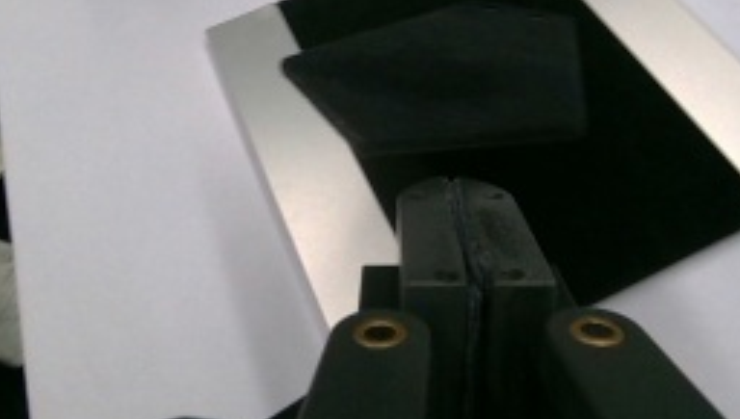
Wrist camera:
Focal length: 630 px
What depth does the camera see point [134, 79] at?
23.7 cm

Range to point [443, 379]?
7.8 cm

How far away does point [423, 128] sit from the point where this was shot?
20.5 cm

Quick one: depth of point [244, 206]?
20.5 cm

